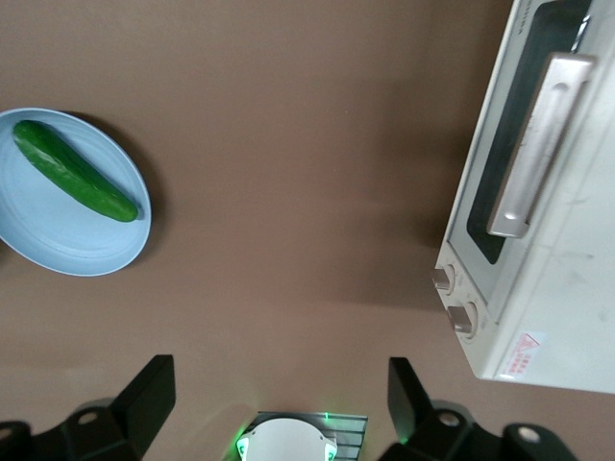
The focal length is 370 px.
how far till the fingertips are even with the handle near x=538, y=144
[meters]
For the fingertips to be even with the handle near x=538, y=144, the arm must advance 0.121 meters.
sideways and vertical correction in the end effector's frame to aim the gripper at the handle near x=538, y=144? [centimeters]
In the tool frame, pointing the fingers straight at the handle near x=538, y=144 calls for a shift of 17.0 centimeters right and 10.0 centimeters up.
